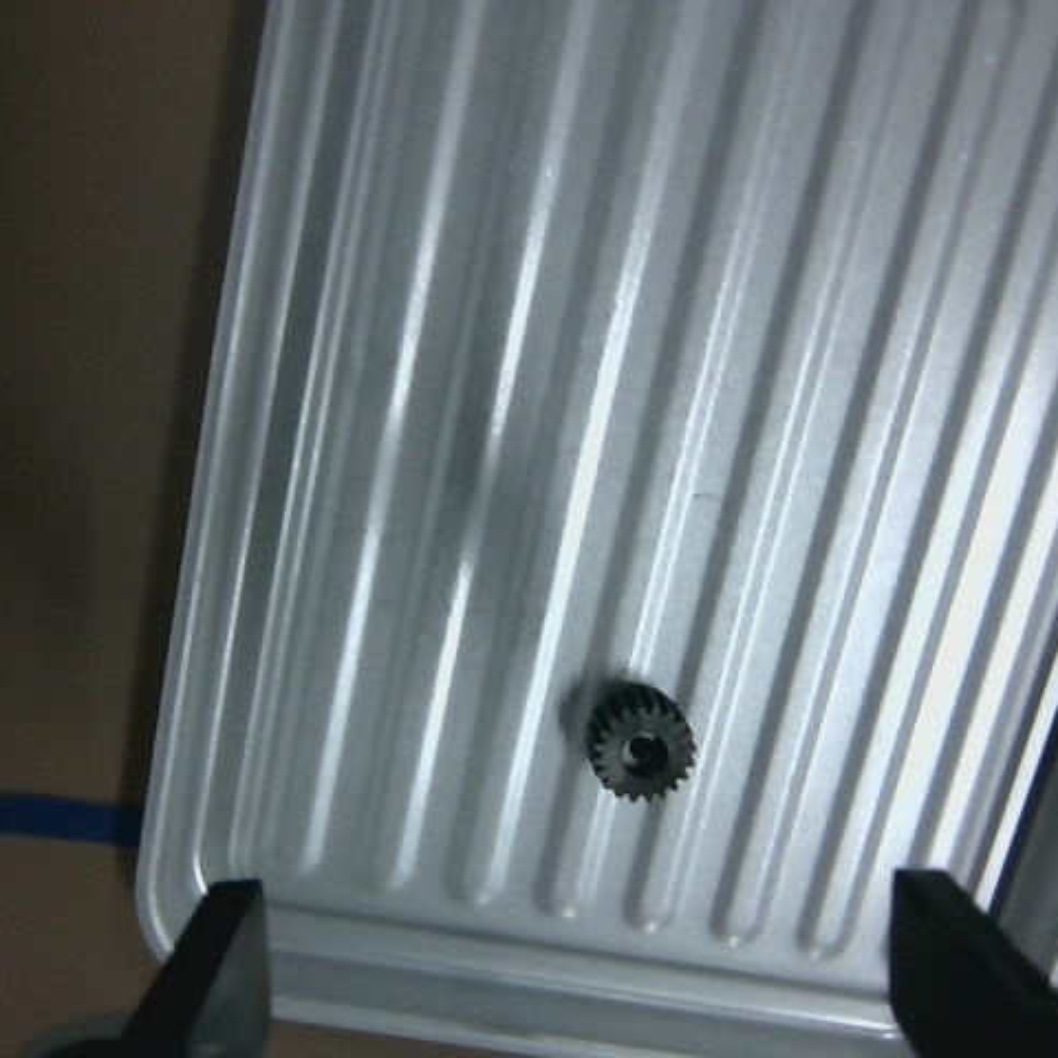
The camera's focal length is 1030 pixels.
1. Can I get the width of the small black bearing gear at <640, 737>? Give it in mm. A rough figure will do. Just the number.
21
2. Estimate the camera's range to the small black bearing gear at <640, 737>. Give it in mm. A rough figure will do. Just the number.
211
